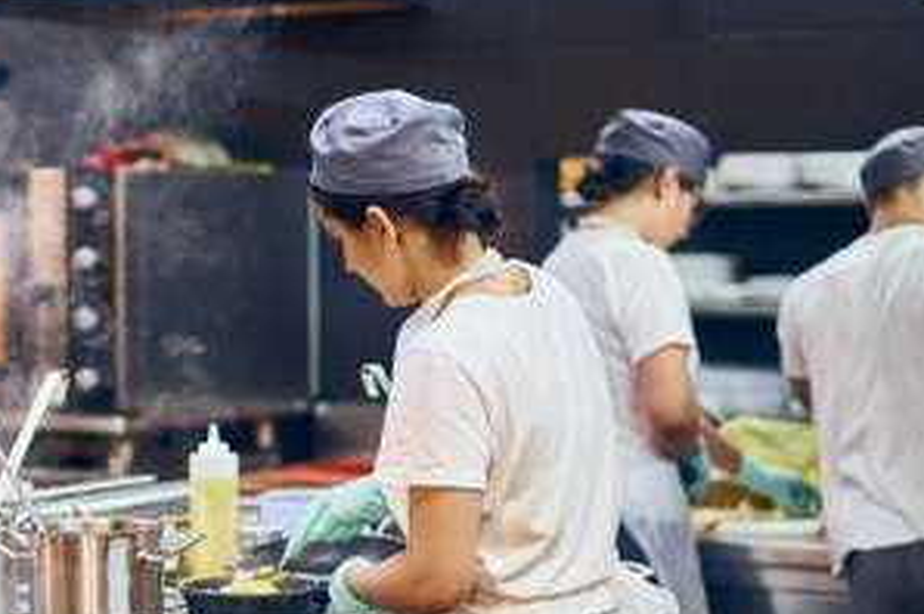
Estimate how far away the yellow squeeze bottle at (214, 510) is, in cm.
471.5
